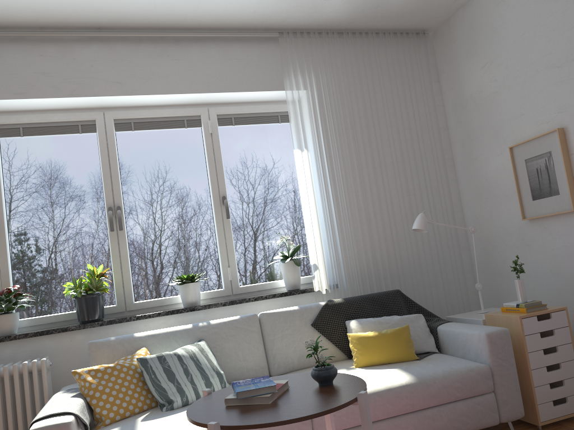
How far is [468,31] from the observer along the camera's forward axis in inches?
150

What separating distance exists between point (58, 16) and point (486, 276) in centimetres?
359

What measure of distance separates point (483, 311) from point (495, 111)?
1.45 m

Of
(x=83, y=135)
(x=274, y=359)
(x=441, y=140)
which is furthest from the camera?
(x=441, y=140)

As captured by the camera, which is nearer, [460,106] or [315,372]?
[315,372]

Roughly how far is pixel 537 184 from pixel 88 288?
9.90 feet

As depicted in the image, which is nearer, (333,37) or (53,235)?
(53,235)

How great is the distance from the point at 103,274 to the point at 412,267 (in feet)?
7.40

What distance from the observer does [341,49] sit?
3909mm

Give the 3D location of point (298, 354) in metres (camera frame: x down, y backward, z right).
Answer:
(0.82, -3.14, 0.07)

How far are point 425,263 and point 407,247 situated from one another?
0.19 m

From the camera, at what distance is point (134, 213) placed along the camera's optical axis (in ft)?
11.9

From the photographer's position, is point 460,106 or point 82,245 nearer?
point 82,245

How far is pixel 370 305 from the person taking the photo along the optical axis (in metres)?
3.38

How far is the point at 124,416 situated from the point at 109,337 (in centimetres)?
83

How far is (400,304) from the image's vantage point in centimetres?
344

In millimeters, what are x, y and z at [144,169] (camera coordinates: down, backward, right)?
(-403, -3679, -1052)

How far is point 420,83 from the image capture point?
4.05m

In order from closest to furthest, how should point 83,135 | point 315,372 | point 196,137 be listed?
point 315,372 < point 83,135 < point 196,137

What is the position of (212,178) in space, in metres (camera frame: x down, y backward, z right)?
(-0.34, -3.77, -0.57)

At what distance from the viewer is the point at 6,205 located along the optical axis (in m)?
3.39

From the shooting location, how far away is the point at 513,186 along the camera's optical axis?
355cm

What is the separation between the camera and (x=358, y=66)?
12.9 feet
